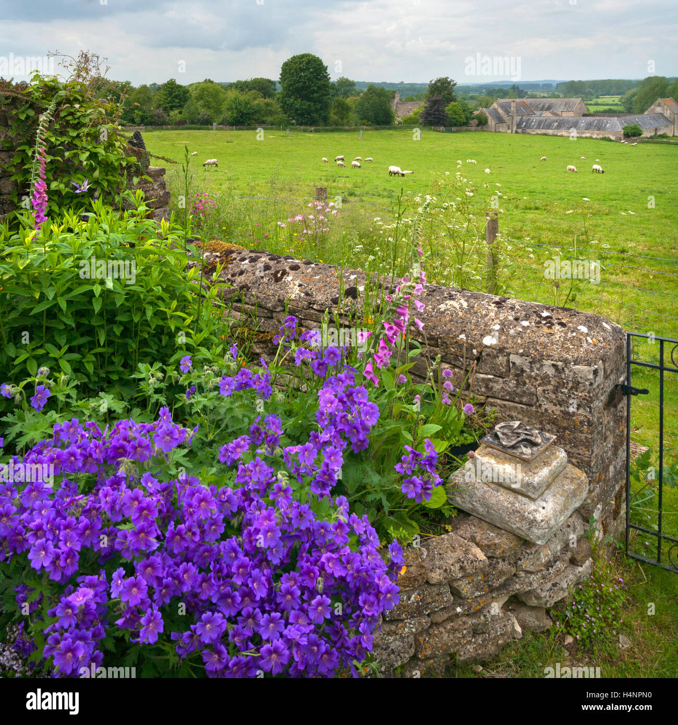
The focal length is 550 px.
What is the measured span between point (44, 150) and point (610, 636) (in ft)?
19.6

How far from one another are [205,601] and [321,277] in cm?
312

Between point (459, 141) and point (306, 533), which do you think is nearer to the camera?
point (306, 533)

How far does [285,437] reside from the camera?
8.30 ft

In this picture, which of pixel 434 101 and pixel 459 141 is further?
pixel 434 101

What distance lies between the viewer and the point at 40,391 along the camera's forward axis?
239 centimetres

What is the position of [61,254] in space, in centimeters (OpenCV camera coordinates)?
(-170, -66, 335)

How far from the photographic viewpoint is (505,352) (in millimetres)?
3717

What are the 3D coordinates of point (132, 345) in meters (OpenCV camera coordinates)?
(-1.25, -0.11, 3.34)

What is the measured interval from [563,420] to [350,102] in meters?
58.6

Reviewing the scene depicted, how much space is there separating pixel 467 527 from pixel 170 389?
2.00 m

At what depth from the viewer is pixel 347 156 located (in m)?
33.9

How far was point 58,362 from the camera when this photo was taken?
124 inches

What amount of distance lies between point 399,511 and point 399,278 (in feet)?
5.88

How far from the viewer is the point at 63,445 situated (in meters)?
2.30

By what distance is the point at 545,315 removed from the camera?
3803 millimetres

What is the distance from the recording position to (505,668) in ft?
10.1

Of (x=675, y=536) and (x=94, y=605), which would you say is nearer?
(x=94, y=605)

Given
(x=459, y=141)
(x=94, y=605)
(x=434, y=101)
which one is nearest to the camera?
(x=94, y=605)

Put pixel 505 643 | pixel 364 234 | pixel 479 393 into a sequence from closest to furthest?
1. pixel 505 643
2. pixel 479 393
3. pixel 364 234

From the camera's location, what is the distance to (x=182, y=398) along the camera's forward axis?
273 centimetres

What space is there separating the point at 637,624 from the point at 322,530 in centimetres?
273

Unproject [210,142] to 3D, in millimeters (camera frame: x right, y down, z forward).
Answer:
(-7852, -13514, 33656)
